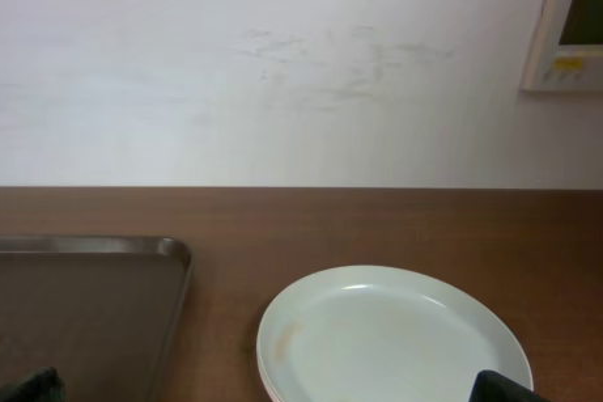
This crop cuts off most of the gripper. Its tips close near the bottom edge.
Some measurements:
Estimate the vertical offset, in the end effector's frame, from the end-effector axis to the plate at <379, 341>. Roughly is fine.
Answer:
15 cm down
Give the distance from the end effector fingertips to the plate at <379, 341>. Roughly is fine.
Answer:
27 cm
